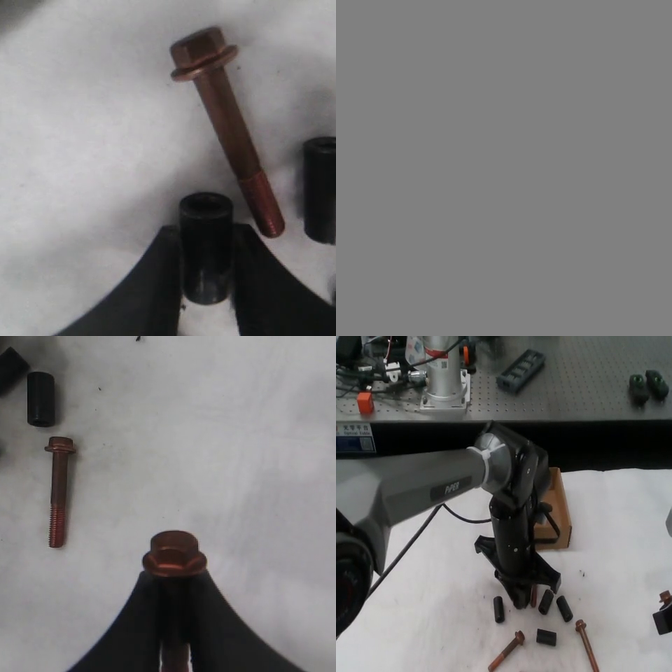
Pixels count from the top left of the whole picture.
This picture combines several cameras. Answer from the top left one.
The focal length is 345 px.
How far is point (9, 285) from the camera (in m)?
0.117
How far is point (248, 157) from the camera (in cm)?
10.8
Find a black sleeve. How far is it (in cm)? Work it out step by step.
Pixel: (205, 269)
Edge pixels: (206, 192), (206, 304)
Size in the image = 304 - 192 = 112 px
Real size ≈ 3.5 cm
Depth = focal length · real size / size in the image = 345 · 3.5 / 112 = 10.8 cm
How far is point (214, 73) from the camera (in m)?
0.099
